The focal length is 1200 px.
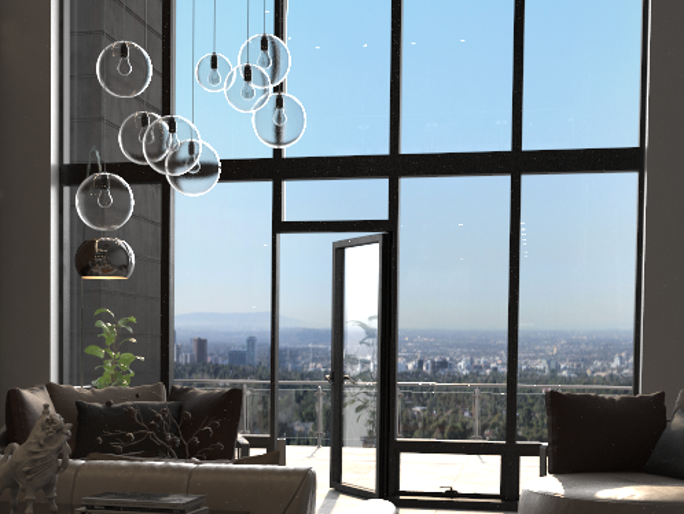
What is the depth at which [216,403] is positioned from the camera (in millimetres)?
7080

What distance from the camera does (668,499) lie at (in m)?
6.11

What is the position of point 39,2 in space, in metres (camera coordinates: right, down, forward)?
(-2.28, -1.90, 9.18)

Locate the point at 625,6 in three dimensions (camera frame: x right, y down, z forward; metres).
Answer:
(1.94, -1.70, 8.77)

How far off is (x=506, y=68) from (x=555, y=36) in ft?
1.28

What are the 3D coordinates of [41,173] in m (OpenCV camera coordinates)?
(-2.27, -0.63, 9.08)

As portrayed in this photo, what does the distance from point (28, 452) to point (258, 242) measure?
6.17 metres

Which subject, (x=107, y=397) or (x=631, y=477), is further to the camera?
(x=107, y=397)

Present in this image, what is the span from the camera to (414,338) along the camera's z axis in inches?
347

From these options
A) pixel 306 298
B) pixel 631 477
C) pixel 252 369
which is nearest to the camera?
pixel 631 477

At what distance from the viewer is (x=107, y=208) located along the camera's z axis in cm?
486

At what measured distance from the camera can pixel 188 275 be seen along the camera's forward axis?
9.12 m

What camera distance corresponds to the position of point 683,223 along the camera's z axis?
8.34 meters

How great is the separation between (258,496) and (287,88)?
20.6 feet

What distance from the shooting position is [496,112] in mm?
8854

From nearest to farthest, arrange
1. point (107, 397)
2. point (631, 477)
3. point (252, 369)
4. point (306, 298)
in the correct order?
point (631, 477), point (107, 397), point (252, 369), point (306, 298)

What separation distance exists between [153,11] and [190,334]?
2458mm

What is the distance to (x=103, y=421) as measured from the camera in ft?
23.4

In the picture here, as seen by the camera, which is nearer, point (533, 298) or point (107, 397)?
point (107, 397)

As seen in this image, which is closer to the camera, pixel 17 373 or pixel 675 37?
pixel 675 37

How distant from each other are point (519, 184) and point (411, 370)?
151 cm

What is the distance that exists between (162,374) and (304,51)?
2608 millimetres

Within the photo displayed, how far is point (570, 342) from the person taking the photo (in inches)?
340
